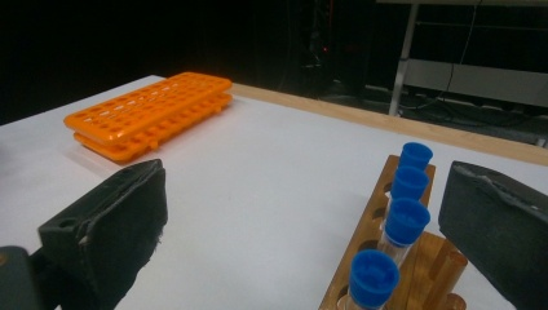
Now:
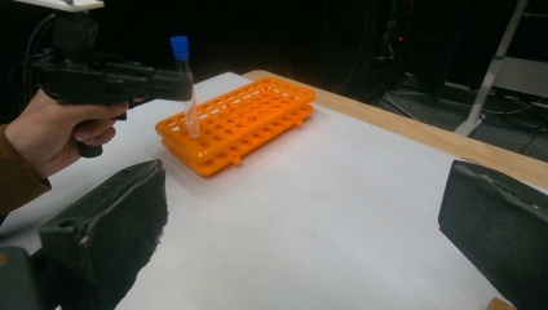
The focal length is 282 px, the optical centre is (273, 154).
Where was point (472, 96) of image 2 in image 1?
[389, 95]
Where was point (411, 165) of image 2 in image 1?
[319, 134]
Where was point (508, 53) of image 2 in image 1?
[410, 55]
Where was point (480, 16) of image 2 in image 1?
[386, 26]
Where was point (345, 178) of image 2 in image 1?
[260, 150]
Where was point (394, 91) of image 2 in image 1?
[325, 96]
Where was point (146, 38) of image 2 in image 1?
[62, 51]
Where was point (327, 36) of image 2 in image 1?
[256, 47]
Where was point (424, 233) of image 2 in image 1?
[327, 182]
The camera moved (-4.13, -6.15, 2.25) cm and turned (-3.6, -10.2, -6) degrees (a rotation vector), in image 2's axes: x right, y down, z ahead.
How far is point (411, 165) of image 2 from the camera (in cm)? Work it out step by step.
Same point in image 1: (319, 134)
Lens distortion: small
Without the rotation = (319, 134) rotated by (3.6, 10.2, 6) degrees = (376, 123)
Shift in y = 123 - 165 = -42 px
Pixels from centre = 123 - 154 = -31 px
Depth = (focal length * move down - pixels from centre * move ahead) / shift = (282 * (-6.15) - (-31) * 2.25) / (-42) = (-1734.3 - (-69.75)) / (-42) = -1664.55 / (-42) = 39.6 cm
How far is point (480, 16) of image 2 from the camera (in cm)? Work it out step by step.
Same point in image 1: (386, 26)
Lens distortion: small
Without the rotation = (386, 26) rotated by (3.6, 10.2, 6) degrees = (471, 7)
Shift in x = 471 - 480 = -9 px, too small to triangulate
Estimated depth ≈ 164.4 cm
